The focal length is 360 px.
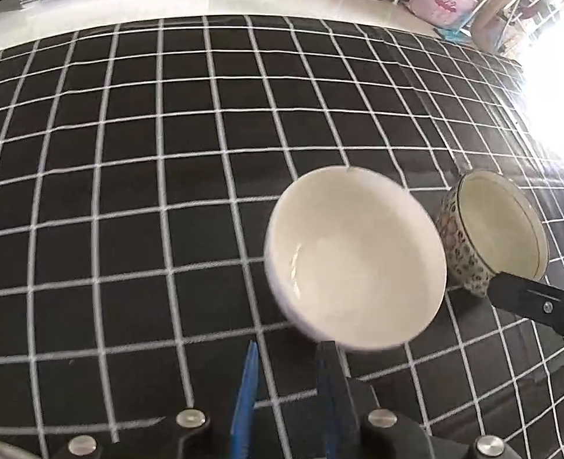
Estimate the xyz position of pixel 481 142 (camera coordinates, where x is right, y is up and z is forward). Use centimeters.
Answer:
(24.9, 11.3, 39.1)

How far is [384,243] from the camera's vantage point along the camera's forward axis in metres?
0.225

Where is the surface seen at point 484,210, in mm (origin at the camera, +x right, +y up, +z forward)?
(176, 19, 277)

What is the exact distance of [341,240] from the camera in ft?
0.749

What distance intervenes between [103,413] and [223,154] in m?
0.217

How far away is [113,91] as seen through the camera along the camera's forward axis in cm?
30.0

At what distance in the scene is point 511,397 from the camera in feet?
0.809

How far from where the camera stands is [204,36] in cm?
36.2

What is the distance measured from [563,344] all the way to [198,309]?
14.82 inches

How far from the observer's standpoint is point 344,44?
0.414m

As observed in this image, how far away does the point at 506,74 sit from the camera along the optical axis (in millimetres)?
524

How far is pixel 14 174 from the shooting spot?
0.785ft

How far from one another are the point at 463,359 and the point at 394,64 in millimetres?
365

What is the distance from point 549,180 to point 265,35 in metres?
0.432

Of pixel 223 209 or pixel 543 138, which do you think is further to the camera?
pixel 543 138

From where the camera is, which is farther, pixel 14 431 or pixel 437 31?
pixel 437 31

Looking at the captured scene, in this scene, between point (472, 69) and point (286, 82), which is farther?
point (472, 69)
